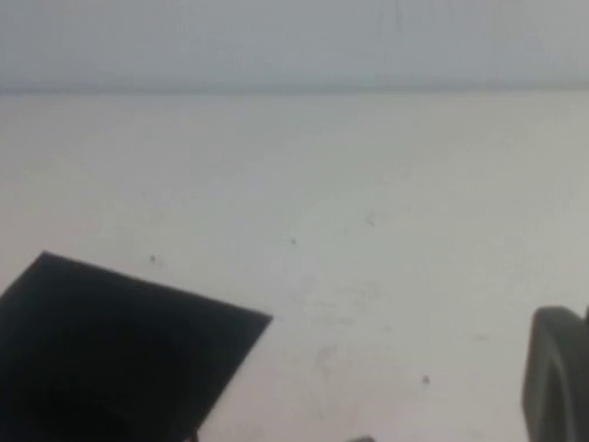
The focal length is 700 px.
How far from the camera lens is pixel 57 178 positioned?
0.686m

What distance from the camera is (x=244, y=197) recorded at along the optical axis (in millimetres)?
596

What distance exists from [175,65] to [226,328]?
547mm

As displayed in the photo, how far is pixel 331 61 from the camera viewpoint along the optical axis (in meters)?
0.781

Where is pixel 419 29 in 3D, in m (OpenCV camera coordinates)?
(0.129, -0.197, 0.726)

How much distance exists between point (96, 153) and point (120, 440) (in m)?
0.466

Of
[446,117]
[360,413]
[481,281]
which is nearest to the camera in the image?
[360,413]

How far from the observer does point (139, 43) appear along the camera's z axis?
837mm

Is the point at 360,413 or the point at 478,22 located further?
the point at 478,22

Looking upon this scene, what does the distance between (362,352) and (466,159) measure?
0.886ft

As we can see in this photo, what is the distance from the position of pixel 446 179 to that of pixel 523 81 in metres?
0.222

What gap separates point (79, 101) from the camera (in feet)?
2.992

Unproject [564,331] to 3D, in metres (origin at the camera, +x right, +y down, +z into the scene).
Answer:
(0.038, 0.016, 0.099)

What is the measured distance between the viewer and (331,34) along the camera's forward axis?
75.9 centimetres

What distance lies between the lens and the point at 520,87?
28.72 inches

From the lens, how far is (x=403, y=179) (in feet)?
1.917

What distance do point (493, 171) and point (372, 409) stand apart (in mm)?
290

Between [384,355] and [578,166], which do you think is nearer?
[384,355]

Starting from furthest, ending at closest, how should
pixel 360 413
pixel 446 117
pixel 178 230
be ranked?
1. pixel 446 117
2. pixel 178 230
3. pixel 360 413

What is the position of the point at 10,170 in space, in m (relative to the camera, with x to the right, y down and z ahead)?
(-0.284, -0.050, 0.720)

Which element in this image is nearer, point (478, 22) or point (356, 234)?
point (356, 234)

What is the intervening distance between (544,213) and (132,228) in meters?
0.318

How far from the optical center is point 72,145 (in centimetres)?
76.9
